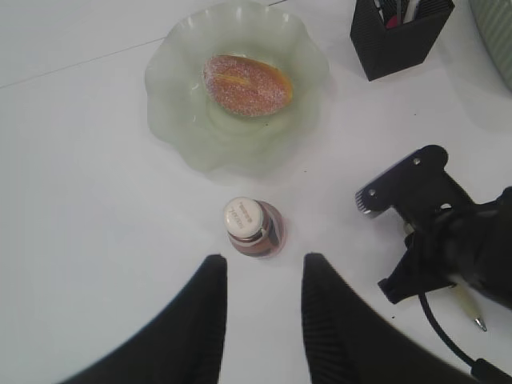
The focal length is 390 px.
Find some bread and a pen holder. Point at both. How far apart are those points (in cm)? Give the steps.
Bread: at (251, 88), depth ≈ 45.0 cm
Pen holder: at (386, 51), depth ≈ 43.7 cm
Difference across the image ≈ 15.4 cm
Depth difference = 45.0 − 43.7 = 1.3 cm
Distance = √(difference across the image² + depth difference²) = √(15.4² + 1.3²) = 15.5 cm
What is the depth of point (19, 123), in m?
0.546
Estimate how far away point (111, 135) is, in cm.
52.5
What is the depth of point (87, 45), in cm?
56.1
